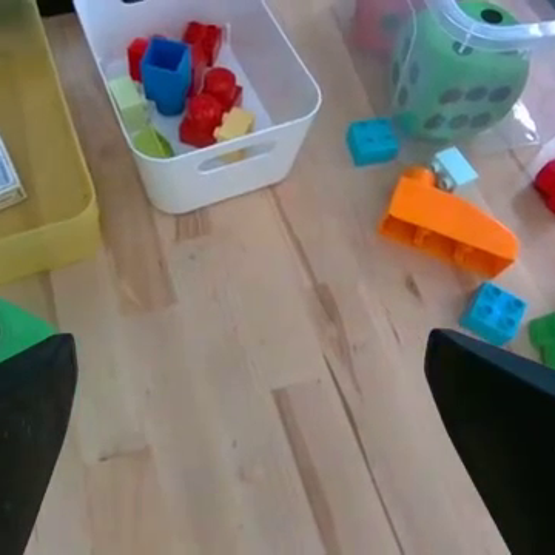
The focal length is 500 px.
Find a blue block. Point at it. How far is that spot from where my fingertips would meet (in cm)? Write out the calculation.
Where the fingertips would meet: at (264, 360), depth: about 10.9 cm
Blue block: at (491, 318), depth: about 34.5 cm
Ahead = object depth - fingertip depth = 34.5 - 10.9 = 23.6 cm
Right of the fingertips: about 18.0 cm
Down from the fingertips: about 1.2 cm
Distance = sqrt(ahead^2 + right^2 + down^2) = sqrt(23.6^2 + 18.0^2 + 1.2^2) = 29.7 cm
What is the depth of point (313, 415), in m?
0.34
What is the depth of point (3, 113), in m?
0.44
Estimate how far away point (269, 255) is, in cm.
38.6
